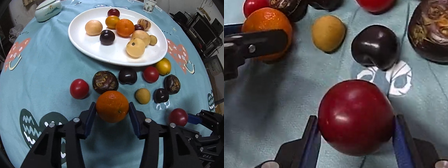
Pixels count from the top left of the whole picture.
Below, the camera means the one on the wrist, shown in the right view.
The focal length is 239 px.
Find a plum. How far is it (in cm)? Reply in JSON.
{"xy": [355, 117], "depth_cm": 10.3}
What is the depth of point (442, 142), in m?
0.128
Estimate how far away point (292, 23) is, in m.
0.215
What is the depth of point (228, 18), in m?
0.268
